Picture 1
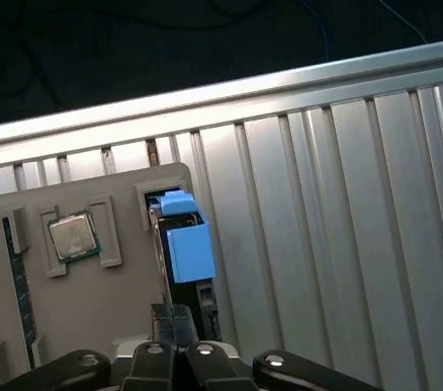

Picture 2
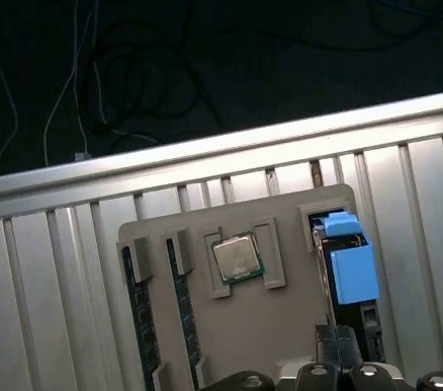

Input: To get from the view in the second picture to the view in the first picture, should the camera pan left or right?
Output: right
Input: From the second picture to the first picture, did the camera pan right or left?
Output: right
